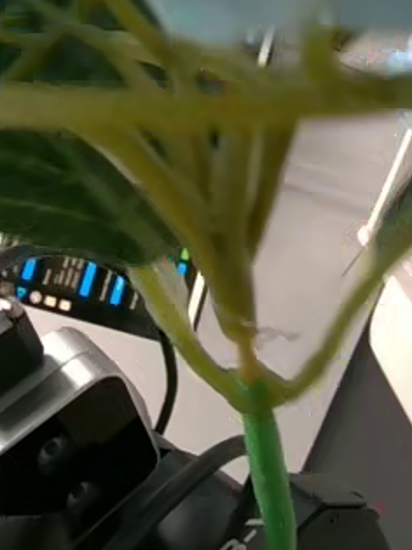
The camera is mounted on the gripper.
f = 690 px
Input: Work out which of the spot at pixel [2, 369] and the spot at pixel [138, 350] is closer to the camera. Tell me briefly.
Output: The spot at pixel [2, 369] is closer to the camera.
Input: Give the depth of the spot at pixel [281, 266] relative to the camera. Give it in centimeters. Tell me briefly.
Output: I'd say 248.3 centimetres.
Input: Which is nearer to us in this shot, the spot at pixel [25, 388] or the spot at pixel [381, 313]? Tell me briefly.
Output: The nearer one is the spot at pixel [25, 388].
